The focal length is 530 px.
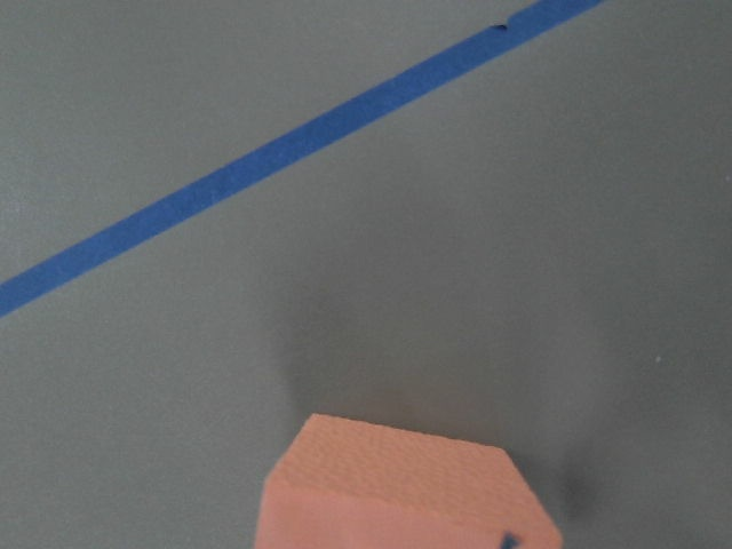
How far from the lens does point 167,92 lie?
178mm

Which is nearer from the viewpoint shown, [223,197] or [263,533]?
[263,533]

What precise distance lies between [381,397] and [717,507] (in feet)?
0.360

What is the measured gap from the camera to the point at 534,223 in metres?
0.169

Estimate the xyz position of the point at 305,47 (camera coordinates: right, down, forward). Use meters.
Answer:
(-0.020, -0.076, 0.175)

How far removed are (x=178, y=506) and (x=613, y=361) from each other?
14.8cm

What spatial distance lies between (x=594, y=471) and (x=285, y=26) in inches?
6.87

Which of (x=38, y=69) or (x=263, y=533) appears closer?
(x=263, y=533)

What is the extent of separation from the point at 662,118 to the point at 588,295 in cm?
6.1

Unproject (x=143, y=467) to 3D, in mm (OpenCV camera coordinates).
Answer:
(-74, 63, 176)

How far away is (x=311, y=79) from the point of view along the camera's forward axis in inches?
6.87

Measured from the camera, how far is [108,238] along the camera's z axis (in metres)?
0.178

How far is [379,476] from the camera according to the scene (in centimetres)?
12.4

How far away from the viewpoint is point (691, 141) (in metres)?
0.167

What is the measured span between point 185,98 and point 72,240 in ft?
0.201

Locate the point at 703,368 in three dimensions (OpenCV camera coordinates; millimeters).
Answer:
(105, 29, 165)

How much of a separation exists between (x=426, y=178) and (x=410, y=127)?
18 mm

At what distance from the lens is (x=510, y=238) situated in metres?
0.170

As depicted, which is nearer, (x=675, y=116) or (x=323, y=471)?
(x=323, y=471)

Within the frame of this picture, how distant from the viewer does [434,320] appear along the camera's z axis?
171mm

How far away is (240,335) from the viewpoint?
6.87 inches
